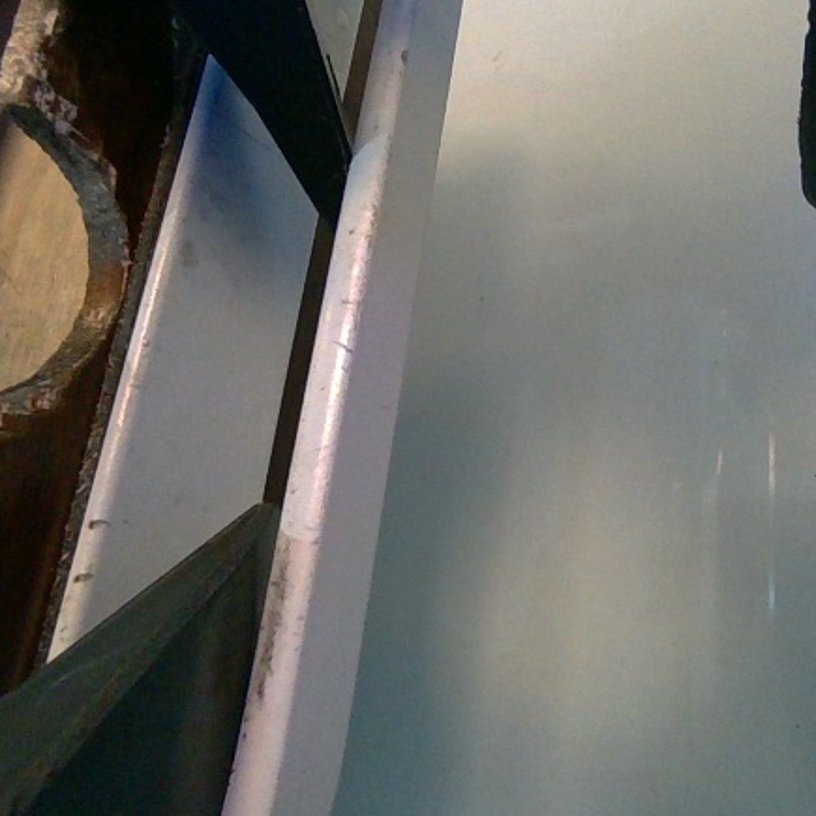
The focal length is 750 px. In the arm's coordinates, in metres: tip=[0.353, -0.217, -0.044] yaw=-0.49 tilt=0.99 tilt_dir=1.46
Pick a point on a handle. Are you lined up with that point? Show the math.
Handle: at (357, 368)
Spot straight below the gripper: (781, 605)
Error right in the picture: about -0.020 m
Error up in the picture: about 0.019 m
Picture right, in the arm's axes = (cos(yaw), sin(yaw)) = (cos(-0.49), sin(-0.49)) = (0.882, -0.471)
Picture up, in the arm's axes = (-sin(yaw), cos(yaw)) = (0.471, 0.882)
Move = error right * picture right + error up * picture up = -0.020 * (0.882, -0.471) + 0.019 * (0.471, 0.882) = (-0.009, 0.026) m
New position = tip + move = (0.353, -0.217) + (-0.009, 0.026) = (0.344, -0.191) m
Length of the move = sqrt((-0.009)^2 + 0.026^2) = 0.028 m
Lined up (within 0.02 m)? 0.028 >= 0.02, so no
